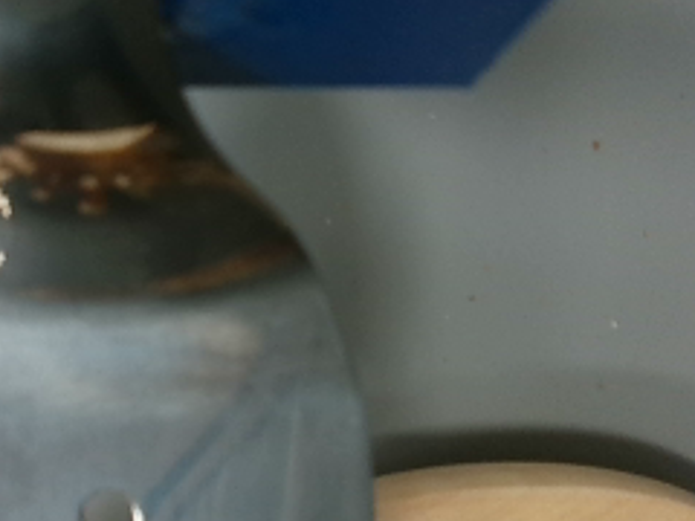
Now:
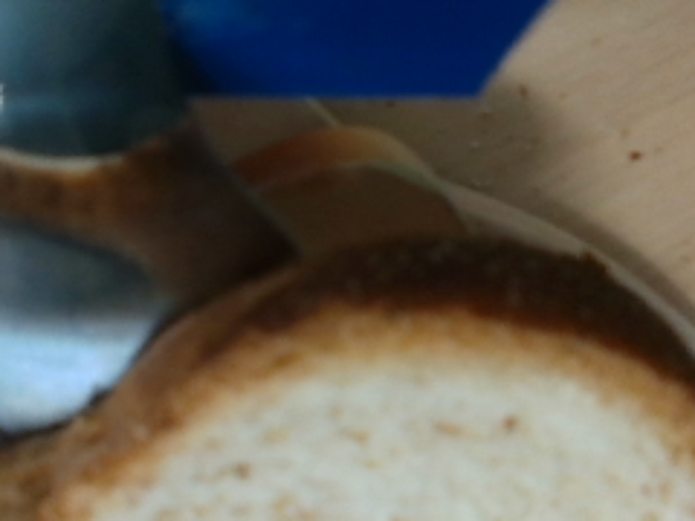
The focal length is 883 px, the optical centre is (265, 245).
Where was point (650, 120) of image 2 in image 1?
out of view
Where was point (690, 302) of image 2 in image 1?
out of view
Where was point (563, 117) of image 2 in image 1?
out of view
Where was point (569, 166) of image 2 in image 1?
out of view
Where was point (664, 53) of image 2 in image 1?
out of view
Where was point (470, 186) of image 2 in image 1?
out of view
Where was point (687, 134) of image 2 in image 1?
out of view
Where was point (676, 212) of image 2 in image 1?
out of view
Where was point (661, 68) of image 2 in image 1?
out of view
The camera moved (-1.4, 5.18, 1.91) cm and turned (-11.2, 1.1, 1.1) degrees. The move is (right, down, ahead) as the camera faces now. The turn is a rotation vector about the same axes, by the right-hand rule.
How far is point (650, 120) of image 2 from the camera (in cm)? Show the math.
Same point in image 1: out of view, so can't triangulate
Depth by eye ≈ 11.4 cm
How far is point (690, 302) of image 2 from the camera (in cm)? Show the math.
Same point in image 1: out of view, so can't triangulate
Depth by eye ≈ 12.5 cm
